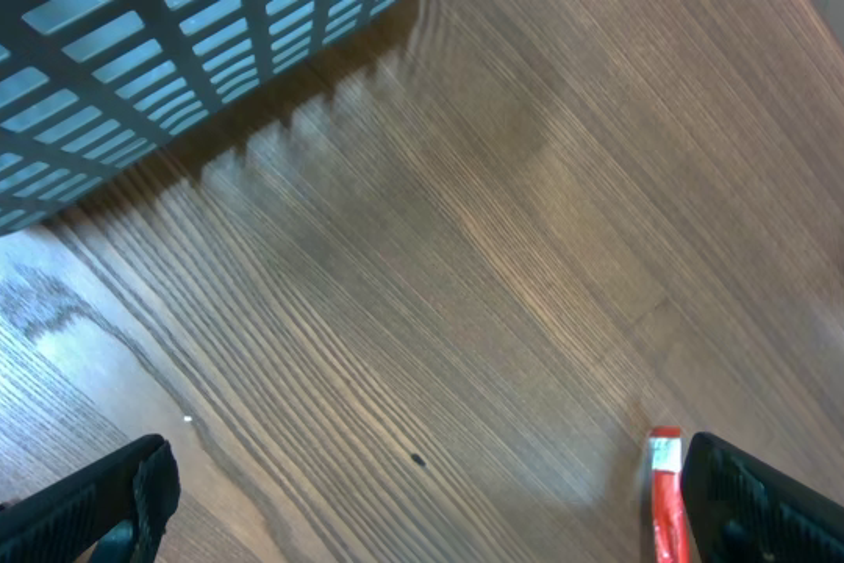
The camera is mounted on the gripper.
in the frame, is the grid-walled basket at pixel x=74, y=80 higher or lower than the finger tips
higher
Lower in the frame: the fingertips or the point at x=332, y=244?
the fingertips
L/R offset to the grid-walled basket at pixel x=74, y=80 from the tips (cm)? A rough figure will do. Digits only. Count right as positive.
-13
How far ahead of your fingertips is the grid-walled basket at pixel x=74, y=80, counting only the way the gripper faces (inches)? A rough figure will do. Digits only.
5
